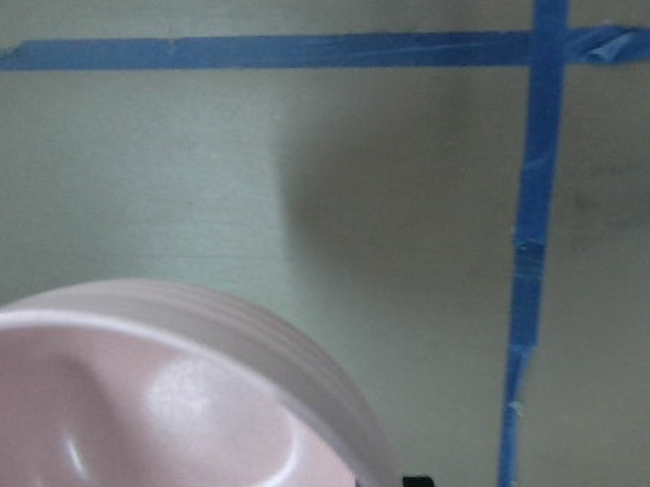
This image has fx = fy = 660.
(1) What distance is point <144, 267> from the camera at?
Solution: Roughly 258 millimetres from the viewpoint.
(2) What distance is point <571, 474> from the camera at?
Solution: Roughly 249 millimetres from the viewpoint.
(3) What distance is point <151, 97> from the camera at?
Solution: Roughly 230 millimetres from the viewpoint.
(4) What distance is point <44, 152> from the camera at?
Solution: Roughly 249 millimetres from the viewpoint.
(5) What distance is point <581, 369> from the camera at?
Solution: Roughly 231 millimetres from the viewpoint.
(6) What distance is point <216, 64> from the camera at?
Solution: Roughly 221 millimetres from the viewpoint.
